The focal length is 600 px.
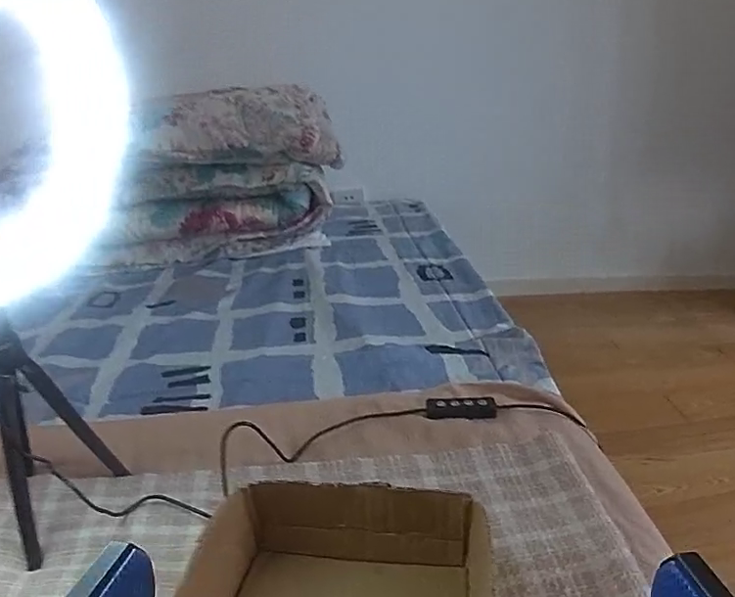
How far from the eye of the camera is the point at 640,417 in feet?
3.758

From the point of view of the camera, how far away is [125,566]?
3.77 inches

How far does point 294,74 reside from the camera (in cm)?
151.9

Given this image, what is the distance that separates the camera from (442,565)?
1.273ft

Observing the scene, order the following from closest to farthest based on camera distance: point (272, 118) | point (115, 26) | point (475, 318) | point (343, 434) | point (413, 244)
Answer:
1. point (343, 434)
2. point (475, 318)
3. point (272, 118)
4. point (413, 244)
5. point (115, 26)

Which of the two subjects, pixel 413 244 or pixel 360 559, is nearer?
pixel 360 559

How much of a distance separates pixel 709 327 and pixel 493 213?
0.709m

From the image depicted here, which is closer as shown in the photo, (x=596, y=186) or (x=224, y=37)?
(x=224, y=37)

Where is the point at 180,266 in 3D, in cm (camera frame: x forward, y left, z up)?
(114.2, 36.4, 6.7)

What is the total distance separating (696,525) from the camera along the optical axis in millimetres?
832

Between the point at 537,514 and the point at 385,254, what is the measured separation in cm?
78.9

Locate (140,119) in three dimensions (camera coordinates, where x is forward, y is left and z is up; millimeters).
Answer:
(1070, 434, 351)

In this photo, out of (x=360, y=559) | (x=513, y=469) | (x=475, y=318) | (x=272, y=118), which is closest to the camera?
(x=360, y=559)

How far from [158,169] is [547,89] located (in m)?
1.070

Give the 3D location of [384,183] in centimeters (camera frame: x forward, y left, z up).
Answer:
(164.3, -4.4, 31.7)

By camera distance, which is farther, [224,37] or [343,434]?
[224,37]

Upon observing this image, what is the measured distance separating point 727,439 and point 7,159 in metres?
1.545

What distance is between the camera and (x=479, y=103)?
62.20 inches

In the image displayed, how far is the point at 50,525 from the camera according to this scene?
0.442 meters

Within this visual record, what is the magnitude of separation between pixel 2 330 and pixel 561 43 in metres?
1.569

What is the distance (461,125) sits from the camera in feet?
5.248

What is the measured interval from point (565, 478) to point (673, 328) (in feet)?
4.178

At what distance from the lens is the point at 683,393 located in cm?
121.2
